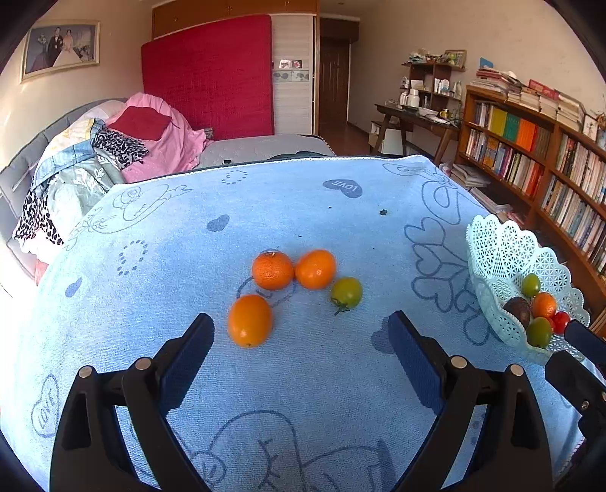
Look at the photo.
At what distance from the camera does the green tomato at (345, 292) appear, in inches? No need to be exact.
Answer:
Roughly 8 inches from the viewpoint.
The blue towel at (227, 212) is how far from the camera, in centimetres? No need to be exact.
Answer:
Its depth is about 32 centimetres.
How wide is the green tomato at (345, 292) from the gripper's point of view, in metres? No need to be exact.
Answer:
I'd estimate 0.03 metres.
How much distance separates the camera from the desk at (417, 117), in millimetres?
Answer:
It's 1520 millimetres away.
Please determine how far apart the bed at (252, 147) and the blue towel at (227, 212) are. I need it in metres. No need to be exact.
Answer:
Around 1.64 metres.
